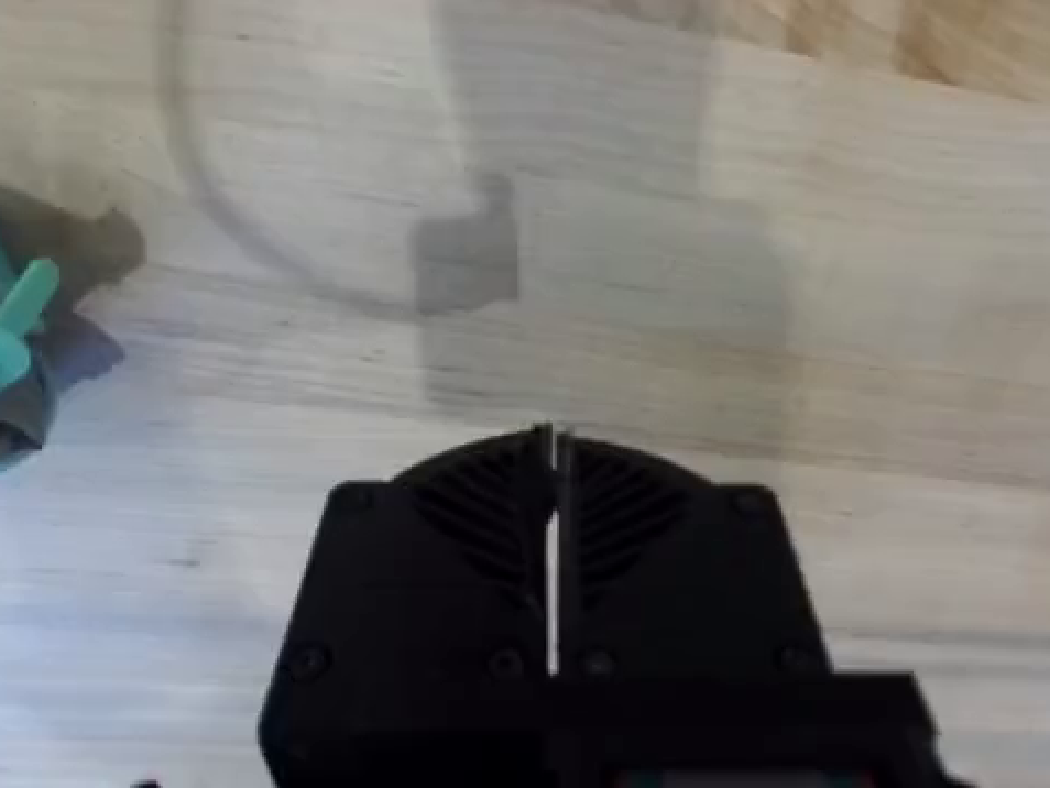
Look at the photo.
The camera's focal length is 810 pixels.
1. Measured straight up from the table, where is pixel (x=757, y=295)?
0.0 in.
